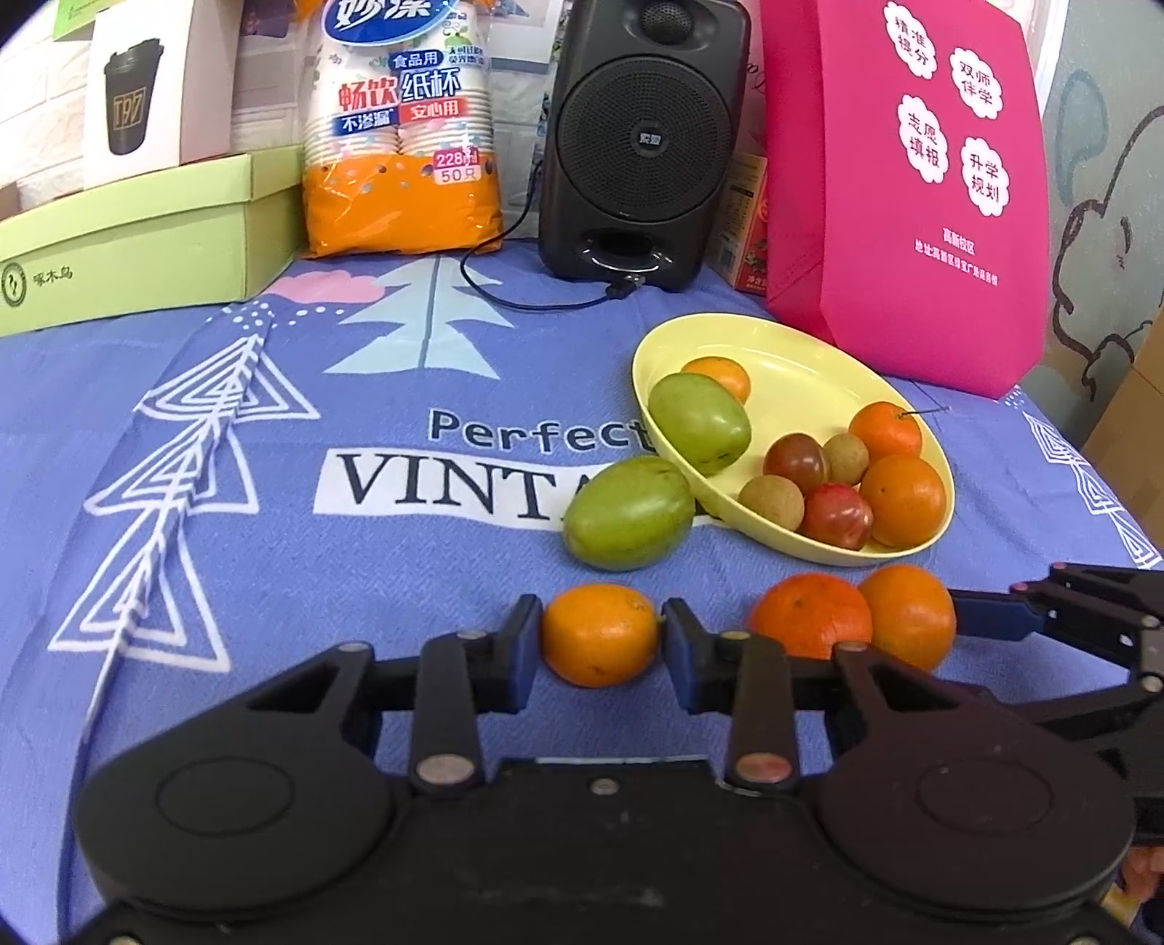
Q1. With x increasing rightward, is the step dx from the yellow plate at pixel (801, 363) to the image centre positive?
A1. No

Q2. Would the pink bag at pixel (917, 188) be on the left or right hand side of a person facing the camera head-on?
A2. Left

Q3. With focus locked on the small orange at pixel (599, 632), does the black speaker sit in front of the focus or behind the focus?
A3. Behind the focus

